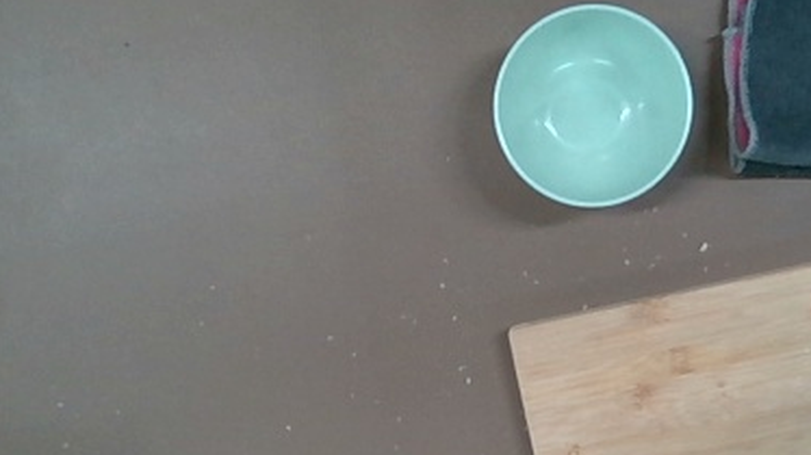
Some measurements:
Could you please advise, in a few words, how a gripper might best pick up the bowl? Gently pinch the rim from above
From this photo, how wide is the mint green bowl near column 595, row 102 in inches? 4.8 in
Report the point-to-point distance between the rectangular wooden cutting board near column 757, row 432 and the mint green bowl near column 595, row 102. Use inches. 9.8 in
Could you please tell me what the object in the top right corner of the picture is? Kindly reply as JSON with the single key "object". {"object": "folded cloth"}
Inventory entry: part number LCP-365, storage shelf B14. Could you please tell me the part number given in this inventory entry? The part number is LCP-365.
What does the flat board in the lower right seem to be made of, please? Wood, possibly bamboo
